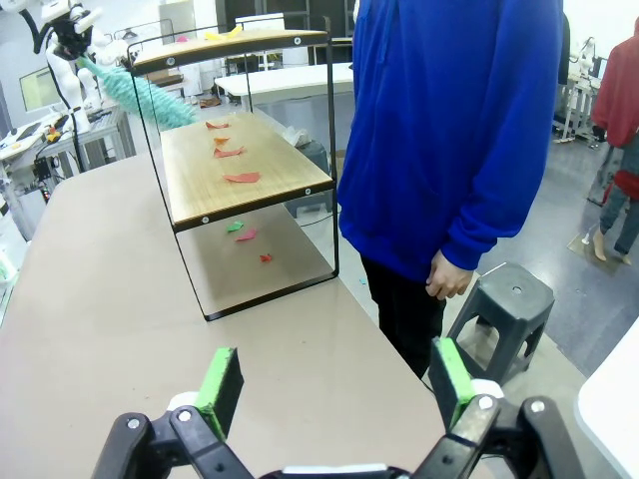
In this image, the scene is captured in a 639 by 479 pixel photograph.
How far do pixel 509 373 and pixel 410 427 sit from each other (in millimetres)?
1150

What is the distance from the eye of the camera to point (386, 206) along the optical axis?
64.5cm

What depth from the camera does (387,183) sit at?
616mm

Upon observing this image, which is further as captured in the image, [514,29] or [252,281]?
[252,281]

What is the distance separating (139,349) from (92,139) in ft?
6.850

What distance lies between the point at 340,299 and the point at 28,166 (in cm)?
265.9

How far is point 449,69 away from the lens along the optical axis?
0.422 metres

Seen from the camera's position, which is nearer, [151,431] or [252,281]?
[151,431]

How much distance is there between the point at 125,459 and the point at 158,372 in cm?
38.3

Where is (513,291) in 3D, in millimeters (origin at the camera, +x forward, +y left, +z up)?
(1098, -656, -143)

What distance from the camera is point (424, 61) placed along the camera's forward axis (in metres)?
0.442

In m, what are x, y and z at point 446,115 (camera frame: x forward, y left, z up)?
(0.462, -0.178, 0.190)

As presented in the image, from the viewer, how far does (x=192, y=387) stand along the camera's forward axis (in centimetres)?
39.5

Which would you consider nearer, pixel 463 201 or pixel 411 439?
pixel 411 439

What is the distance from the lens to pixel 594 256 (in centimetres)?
182.4

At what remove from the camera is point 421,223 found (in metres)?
0.597

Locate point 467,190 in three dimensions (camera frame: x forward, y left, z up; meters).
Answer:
(0.523, -0.229, 0.093)

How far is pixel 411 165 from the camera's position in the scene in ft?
1.798

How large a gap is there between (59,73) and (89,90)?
1.810 ft

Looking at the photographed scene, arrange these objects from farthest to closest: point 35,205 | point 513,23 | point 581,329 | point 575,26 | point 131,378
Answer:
point 575,26, point 35,205, point 581,329, point 131,378, point 513,23

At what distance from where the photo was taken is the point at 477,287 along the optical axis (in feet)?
3.699

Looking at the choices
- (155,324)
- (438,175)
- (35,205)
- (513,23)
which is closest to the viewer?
(513,23)

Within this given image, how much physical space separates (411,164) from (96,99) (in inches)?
113.84
